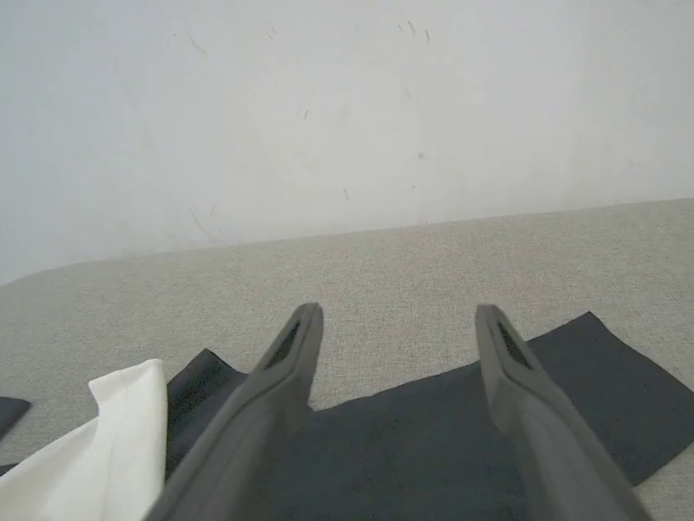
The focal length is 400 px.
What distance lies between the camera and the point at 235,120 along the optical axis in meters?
0.600

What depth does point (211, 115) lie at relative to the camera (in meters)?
0.603

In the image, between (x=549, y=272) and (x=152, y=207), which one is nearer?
(x=549, y=272)

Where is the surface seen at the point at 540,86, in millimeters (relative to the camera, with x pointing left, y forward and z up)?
(-257, 500, 232)

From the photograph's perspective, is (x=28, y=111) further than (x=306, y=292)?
Yes

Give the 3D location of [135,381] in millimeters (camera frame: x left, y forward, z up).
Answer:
(146, 294, -84)

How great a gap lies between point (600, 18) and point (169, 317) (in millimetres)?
595

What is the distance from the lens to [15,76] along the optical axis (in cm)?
61.6

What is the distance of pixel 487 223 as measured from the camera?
458 millimetres

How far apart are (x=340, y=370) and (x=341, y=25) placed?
429 mm

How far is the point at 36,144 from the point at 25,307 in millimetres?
300

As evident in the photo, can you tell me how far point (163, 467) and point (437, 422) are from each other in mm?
158

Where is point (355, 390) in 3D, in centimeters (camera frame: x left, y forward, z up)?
(-0.6, 27.8, -9.1)

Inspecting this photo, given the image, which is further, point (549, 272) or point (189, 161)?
point (189, 161)

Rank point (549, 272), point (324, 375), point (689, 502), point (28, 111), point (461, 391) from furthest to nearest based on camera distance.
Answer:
point (28, 111), point (549, 272), point (324, 375), point (461, 391), point (689, 502)

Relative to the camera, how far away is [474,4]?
0.461 metres

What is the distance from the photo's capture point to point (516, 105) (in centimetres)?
52.0

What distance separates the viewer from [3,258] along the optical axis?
84.0cm

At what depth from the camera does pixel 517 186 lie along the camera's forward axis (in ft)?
1.921

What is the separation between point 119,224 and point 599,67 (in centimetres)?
79.4

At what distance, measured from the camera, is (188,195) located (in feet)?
2.262

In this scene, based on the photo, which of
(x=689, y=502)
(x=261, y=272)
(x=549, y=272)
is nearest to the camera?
(x=689, y=502)

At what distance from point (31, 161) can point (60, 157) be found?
0.059 m
